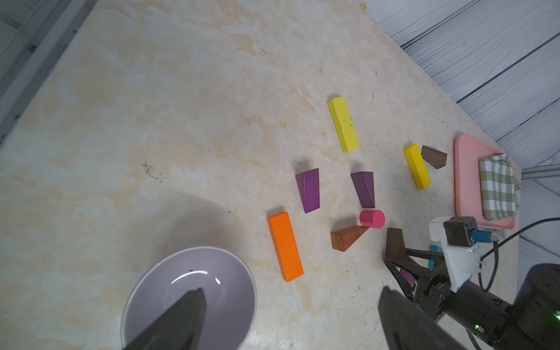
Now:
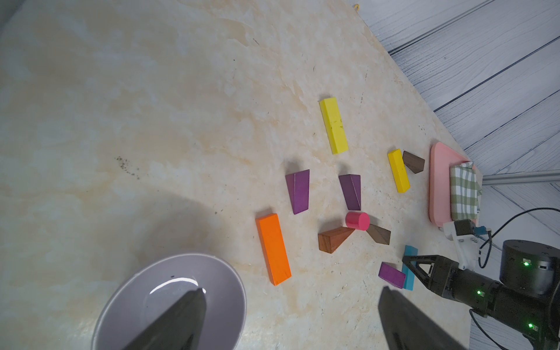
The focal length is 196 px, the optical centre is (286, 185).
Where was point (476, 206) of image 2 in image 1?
[514, 202]
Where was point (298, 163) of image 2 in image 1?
[307, 162]
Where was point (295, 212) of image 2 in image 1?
[306, 210]
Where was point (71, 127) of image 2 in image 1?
[106, 139]
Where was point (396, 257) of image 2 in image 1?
[418, 258]
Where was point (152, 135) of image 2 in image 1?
[172, 143]
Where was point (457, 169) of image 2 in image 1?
[487, 162]
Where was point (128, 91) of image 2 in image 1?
[151, 106]
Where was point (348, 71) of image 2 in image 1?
[357, 70]
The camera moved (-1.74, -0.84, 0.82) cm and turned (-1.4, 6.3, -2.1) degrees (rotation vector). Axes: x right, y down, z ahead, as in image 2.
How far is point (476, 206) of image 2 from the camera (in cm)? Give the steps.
In image 1: (514, 202)
Lens distortion: small
Without the rotation = (514, 202) rotated by (1.4, -6.3, 2.1) degrees = (468, 203)
Disparity in x = 468 - 476 = -8 px, too small to triangulate
Estimated depth ≈ 64.7 cm
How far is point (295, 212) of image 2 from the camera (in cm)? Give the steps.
In image 1: (306, 210)
Lens distortion: small
Without the rotation = (306, 210) rotated by (1.4, -6.3, 2.1) degrees = (284, 205)
Disparity in x = 284 - 295 = -11 px
Pixels from centre = 284 - 286 = -2 px
Depth = (focal length × move right - pixels from centre × move ahead) / disparity = (196 × (-1.74) - (-2) × 0.82) / (-11) = (-341.04 - (-1.64)) / (-11) = -339.4 / (-11) = 30.9 cm
